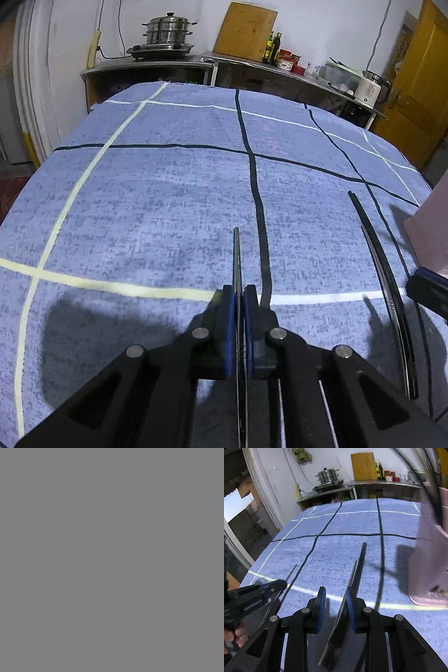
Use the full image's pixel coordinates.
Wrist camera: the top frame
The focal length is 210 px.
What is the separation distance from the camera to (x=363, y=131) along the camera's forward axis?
42.6 centimetres

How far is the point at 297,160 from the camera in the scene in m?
0.239

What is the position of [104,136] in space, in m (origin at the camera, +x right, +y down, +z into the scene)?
(-0.147, -0.109, 0.215)

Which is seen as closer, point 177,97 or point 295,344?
point 295,344

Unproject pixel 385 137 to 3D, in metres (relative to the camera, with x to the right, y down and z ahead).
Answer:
(1.180, -0.672, 1.143)

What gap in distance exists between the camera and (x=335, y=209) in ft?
0.638

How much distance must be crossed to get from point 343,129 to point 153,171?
1.386 feet

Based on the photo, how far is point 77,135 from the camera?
0.700 ft

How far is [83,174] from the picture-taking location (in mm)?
167

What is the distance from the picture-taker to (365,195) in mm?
223

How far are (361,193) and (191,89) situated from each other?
1.214ft

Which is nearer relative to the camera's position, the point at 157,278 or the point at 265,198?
the point at 157,278

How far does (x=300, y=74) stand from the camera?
106.2 centimetres

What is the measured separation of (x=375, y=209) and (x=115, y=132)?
334 millimetres

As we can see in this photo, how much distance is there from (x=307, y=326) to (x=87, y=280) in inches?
5.64

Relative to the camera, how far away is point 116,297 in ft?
0.356

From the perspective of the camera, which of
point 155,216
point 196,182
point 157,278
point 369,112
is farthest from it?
point 369,112
